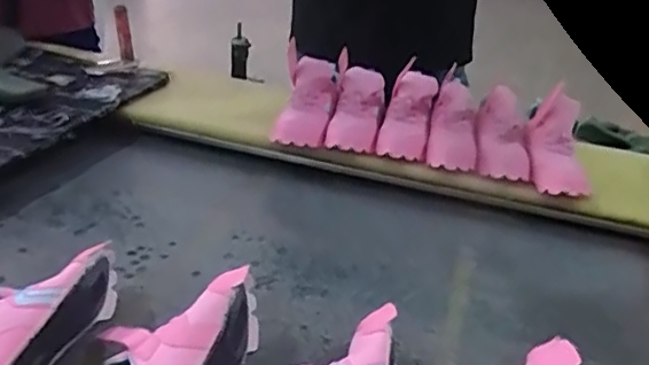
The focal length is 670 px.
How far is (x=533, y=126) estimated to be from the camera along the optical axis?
1.129 meters

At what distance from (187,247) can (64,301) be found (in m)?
0.239

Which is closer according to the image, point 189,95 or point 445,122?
point 445,122

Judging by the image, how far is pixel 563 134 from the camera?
1098 mm

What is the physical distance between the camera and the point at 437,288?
2.860ft

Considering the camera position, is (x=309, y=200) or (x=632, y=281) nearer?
(x=632, y=281)

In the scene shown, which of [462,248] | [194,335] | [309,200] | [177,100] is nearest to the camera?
[194,335]

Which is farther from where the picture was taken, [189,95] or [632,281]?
[189,95]

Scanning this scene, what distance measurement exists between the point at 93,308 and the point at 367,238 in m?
0.393

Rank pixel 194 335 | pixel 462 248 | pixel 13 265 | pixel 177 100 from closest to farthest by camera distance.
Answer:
1. pixel 194 335
2. pixel 13 265
3. pixel 462 248
4. pixel 177 100

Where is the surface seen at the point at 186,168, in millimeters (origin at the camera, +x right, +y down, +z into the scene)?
(-226, -23, 1091)

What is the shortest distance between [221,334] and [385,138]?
572 mm

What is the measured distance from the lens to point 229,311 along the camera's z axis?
0.683 m

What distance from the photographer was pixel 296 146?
3.611 feet

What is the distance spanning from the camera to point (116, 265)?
2.757 ft

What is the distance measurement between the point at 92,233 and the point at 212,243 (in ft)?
0.542

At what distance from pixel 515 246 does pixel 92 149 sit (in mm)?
690

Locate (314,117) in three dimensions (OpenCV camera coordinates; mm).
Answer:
(-17, -114, 1172)

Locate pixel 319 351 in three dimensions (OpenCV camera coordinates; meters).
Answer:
(-0.006, 0.188, 0.745)

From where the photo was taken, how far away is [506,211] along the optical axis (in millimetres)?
1064

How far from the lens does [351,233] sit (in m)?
0.972

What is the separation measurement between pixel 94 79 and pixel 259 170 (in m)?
0.401

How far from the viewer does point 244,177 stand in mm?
1102
